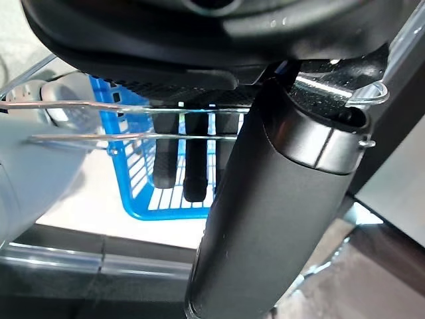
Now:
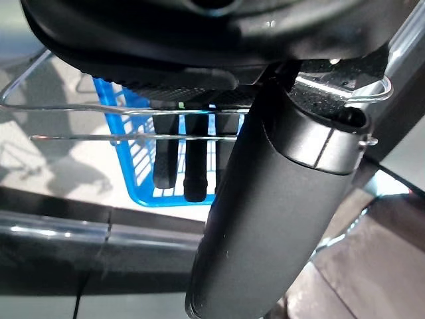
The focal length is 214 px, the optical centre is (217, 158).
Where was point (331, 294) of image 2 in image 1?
out of view
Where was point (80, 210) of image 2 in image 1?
[76, 240]
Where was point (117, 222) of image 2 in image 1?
[110, 252]
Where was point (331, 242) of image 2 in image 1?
[317, 269]
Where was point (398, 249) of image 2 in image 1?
[378, 277]
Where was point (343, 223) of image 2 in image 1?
[328, 251]
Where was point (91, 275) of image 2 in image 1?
[83, 304]
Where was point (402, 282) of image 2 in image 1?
[382, 310]
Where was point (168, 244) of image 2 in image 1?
[159, 273]
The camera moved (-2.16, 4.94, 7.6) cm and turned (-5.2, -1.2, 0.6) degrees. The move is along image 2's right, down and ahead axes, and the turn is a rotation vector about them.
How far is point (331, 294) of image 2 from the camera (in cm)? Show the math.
Same point in image 1: out of view, so can't triangulate
Estimated depth ≈ 104.3 cm
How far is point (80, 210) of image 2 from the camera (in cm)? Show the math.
Same point in image 1: (76, 240)
Lens distortion: small
Without the rotation = (76, 240) rotated by (5.2, 1.2, -0.6) degrees = (87, 219)
Disparity in y = 219 - 210 = 9 px, too small to triangulate
Estimated depth ≈ 65.9 cm
